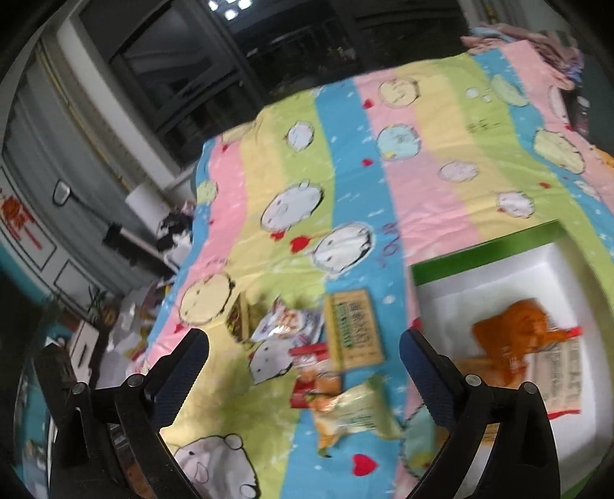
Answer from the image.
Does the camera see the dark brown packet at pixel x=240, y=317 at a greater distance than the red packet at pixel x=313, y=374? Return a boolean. true
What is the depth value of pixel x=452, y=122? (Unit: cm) approx. 39.3 cm
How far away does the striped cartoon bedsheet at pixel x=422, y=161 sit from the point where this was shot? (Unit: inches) approx. 16.7 in
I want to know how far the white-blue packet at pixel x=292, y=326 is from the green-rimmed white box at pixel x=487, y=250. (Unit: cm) approx. 23.5 cm
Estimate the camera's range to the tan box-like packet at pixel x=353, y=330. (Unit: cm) approx. 25.3 cm
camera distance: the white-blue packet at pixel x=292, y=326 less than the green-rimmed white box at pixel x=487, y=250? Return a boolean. false
